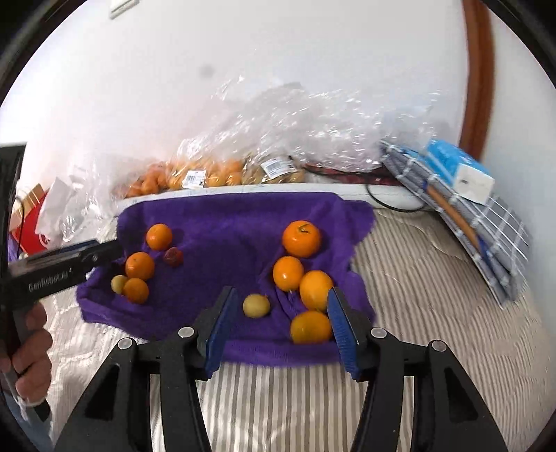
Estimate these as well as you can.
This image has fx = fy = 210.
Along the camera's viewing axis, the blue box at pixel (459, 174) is 23.9 cm out.
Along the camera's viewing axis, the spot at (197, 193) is 31.7 cm out.
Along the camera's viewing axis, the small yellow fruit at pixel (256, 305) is 19.3 cm out.
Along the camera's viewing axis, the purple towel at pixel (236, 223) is 29.8 cm out.
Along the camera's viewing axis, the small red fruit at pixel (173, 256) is 24.7 cm out.
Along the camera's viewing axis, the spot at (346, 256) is 20.8 cm out.
